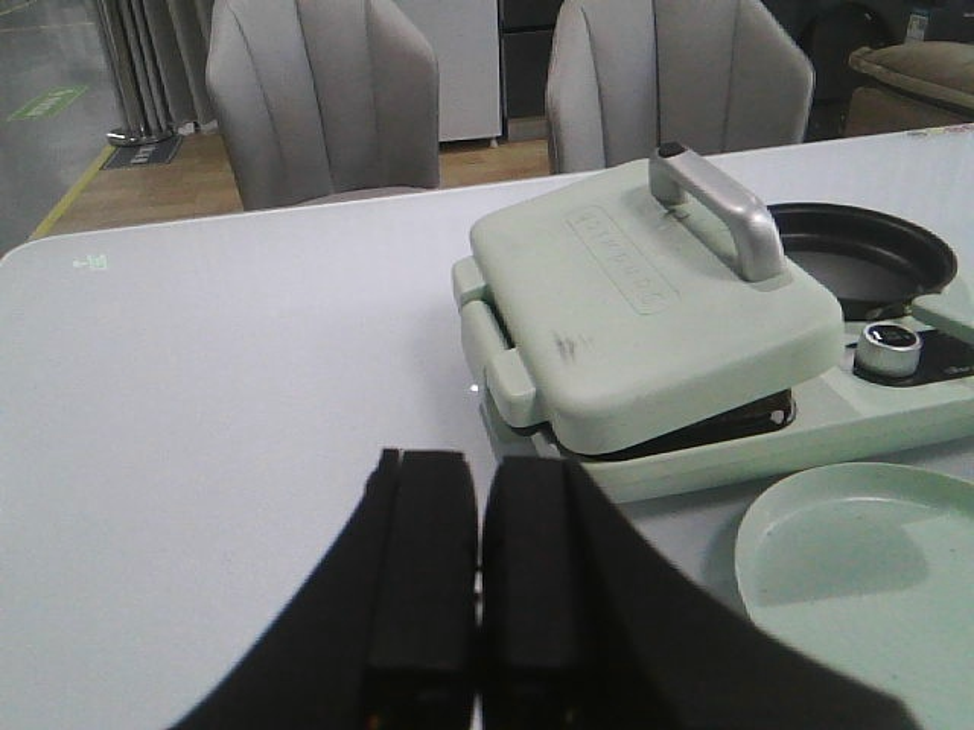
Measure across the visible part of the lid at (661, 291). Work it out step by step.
Actual size ~ 20.0 cm
Edge pixels: (469, 363), (780, 248)
Size in the image = sqrt((780 - 469)**2 + (363 - 248)**2) = 332 px
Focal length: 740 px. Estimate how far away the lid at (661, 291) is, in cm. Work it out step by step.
Depth = focal length * actual size / size in the image = 740 * 20.0 / 332 = 44.6 cm
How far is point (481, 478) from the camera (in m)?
0.475
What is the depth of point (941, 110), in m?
1.575
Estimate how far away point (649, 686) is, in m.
0.064
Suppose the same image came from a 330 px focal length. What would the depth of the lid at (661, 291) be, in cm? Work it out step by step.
Depth = focal length * actual size / size in the image = 330 * 20.0 / 332 = 19.9 cm
